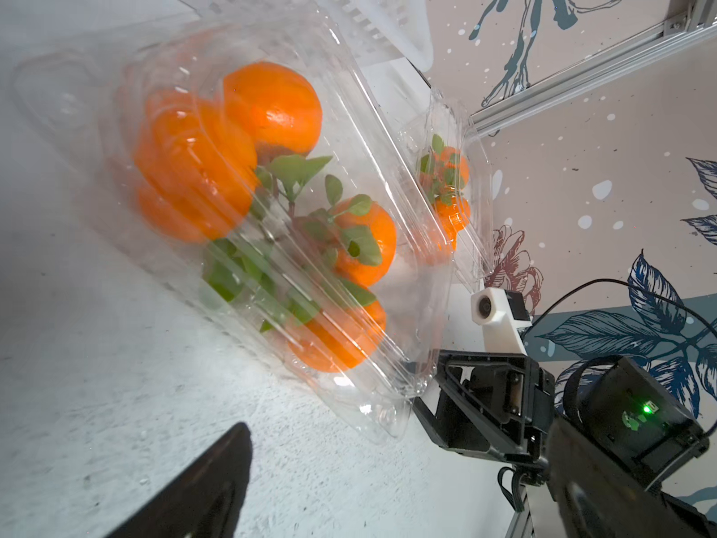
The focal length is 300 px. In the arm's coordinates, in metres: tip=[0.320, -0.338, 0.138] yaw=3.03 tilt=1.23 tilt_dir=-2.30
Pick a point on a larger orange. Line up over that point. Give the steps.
Larger orange: pixel (272, 103)
Going straight down, the gripper lands at: (195, 422)
Error right in the image: about -0.028 m, ignoring height (the point only appears right of the landing spot because of the viewpoint)
Error up in the image: about 0.144 m
Image right, in the arm's axes = (cos(yaw), sin(yaw)) = (cos(3.03), sin(3.03)) = (-0.994, 0.111)
Image up, in the arm's axes = (-sin(yaw), cos(yaw)) = (-0.111, -0.994)
Move = error right * image right + error up * image up = -0.028 * (-0.994, 0.111) + 0.144 * (-0.111, -0.994) = (0.012, -0.146) m
Target = tip + move = (0.320, -0.338) + (0.012, -0.146) = (0.332, -0.484) m
Distance to move = sqrt(0.012^2 + (-0.146)^2) = 0.146 m
Already lined up (within 0.02 m)? 0.146 >= 0.02, so no
